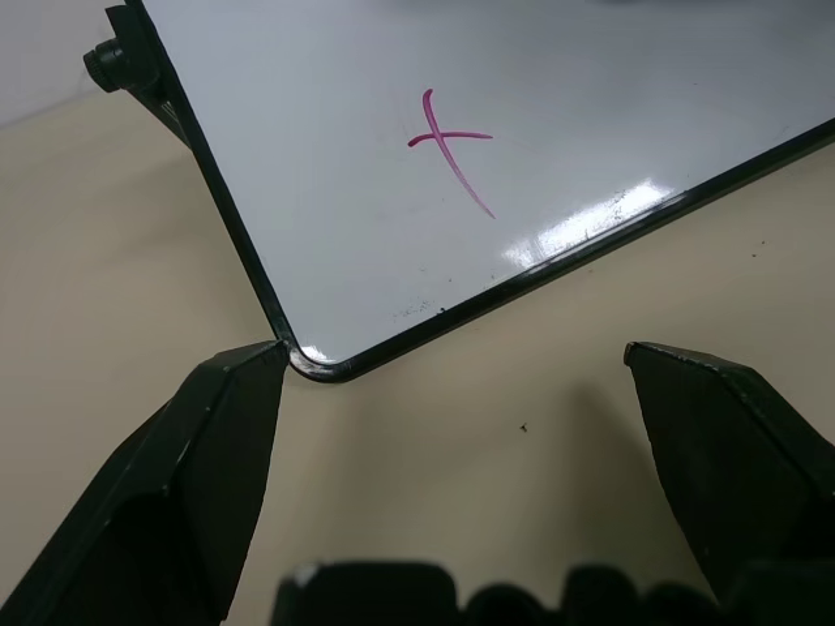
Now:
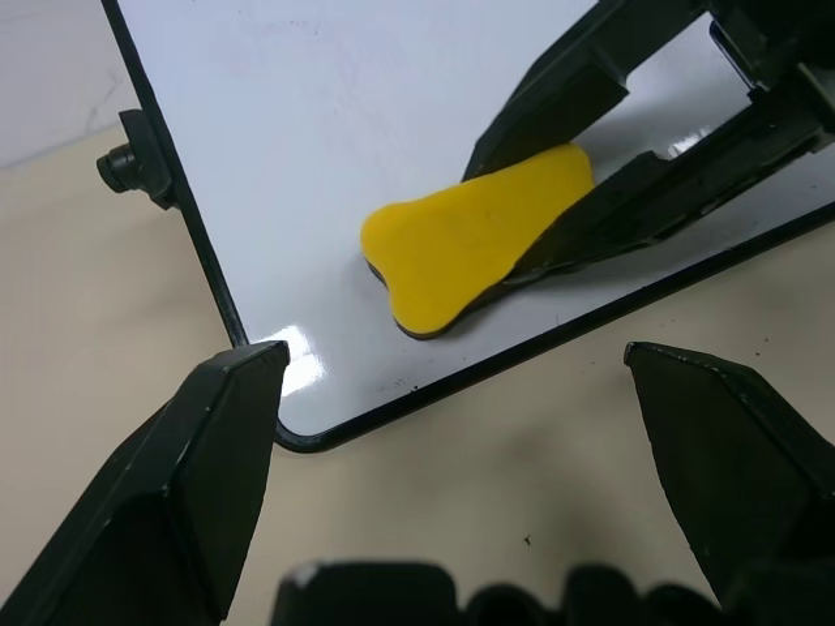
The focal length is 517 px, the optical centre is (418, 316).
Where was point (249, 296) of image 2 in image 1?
[263, 217]
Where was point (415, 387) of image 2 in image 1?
[441, 310]
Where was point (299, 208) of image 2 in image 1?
[316, 125]
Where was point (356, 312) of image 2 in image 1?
[379, 234]
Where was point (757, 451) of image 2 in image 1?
on the gripper
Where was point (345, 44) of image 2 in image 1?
out of view
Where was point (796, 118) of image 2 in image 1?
out of view
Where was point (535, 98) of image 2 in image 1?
out of view
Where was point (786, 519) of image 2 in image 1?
on the gripper
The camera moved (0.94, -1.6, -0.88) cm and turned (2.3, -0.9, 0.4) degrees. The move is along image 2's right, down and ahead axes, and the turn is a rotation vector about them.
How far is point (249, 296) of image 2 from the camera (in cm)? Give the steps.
In image 1: (263, 217)
Lens distortion: small
Corrected for the turn = (263, 217) rotated by (-2.3, 0.9, -0.4) degrees = (272, 240)
Disparity in y = 240 − 296 = -56 px
Pixels from centre = 240 − 316 = -76 px
Depth = (focal length × move down − pixels from centre × move ahead) / disparity = (517 × (-1.6) − (-76) × (-0.88)) / (-56) = (-827.2 − 66.88) / (-56) = -894.08 / (-56) = 16.0 cm
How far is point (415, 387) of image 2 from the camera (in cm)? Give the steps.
In image 1: (441, 310)
Lens distortion: small
Corrected for the turn = (441, 310) rotated by (-2.3, 0.9, -0.4) degrees = (449, 331)
Disparity in y = 331 − 387 = -56 px
Pixels from centre = 331 − 316 = 15 px
Depth = (focal length × move down − pixels from centre × move ahead) / disparity = (517 × (-1.6) − 15 × (-0.88)) / (-56) = (-827.2 − (-13.2)) / (-56) = -814 / (-56) = 14.5 cm
